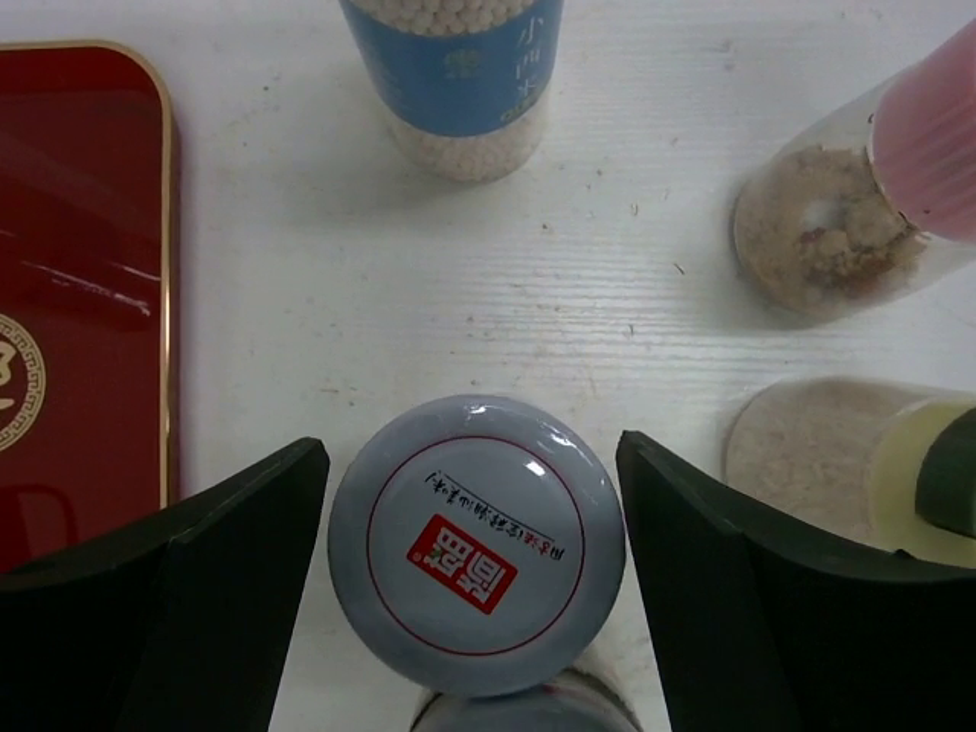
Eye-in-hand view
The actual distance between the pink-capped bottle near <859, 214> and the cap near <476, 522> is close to 5 inches.
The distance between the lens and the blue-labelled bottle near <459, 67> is 6 inches.
